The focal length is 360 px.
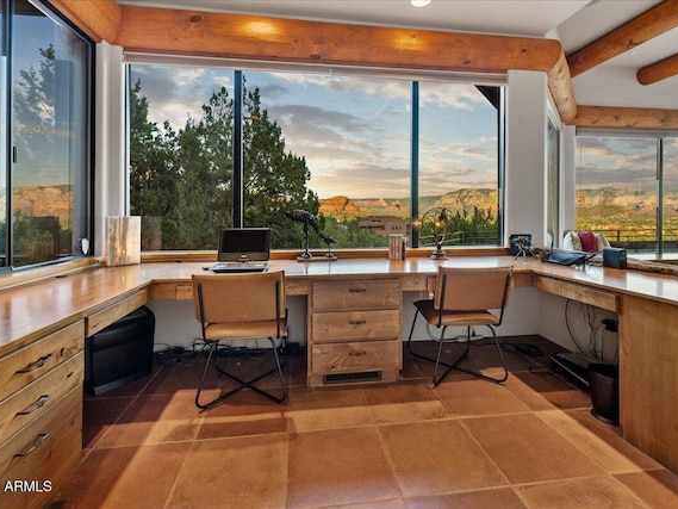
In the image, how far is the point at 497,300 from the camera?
7.55 feet

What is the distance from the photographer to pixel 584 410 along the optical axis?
208 centimetres

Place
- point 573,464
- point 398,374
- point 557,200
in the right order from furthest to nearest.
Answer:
point 557,200 → point 398,374 → point 573,464

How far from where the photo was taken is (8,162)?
1909mm

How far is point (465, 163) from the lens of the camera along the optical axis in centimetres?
355

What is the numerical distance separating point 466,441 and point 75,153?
120 inches

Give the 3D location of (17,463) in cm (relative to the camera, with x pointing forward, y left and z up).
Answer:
(119, 103, -67)

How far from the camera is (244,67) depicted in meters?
2.88

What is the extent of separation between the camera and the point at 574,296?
2.12 meters

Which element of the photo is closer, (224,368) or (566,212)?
(224,368)

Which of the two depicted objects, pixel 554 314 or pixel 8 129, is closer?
pixel 8 129

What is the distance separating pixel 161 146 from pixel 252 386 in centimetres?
202

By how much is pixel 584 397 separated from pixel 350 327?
1.52m

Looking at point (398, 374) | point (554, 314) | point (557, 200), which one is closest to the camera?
point (398, 374)

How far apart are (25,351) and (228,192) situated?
80.5 inches

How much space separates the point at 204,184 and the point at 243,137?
0.51 meters

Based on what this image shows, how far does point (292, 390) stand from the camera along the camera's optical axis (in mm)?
2357

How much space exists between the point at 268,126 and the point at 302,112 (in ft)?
1.32

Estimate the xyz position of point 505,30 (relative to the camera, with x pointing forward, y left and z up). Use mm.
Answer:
(3057, -1420, 1904)

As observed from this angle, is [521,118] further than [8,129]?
Yes

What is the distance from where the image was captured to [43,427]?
1.33 m

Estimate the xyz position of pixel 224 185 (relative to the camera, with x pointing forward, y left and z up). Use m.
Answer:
(3.04, 0.95, 0.57)

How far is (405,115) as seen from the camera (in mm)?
3329
